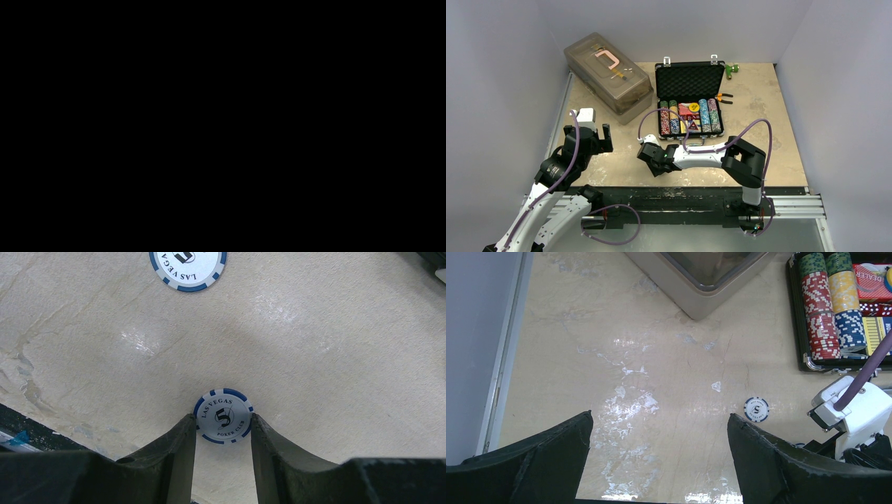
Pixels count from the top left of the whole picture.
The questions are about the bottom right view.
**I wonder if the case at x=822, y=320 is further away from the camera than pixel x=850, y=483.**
Yes.

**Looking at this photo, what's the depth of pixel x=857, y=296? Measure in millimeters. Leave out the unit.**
352

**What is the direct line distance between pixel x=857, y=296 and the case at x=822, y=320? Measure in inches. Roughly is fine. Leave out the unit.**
3

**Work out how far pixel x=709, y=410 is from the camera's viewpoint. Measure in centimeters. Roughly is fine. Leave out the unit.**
36

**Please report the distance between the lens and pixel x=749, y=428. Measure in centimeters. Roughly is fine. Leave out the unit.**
11

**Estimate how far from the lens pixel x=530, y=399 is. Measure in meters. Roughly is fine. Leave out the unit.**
0.36

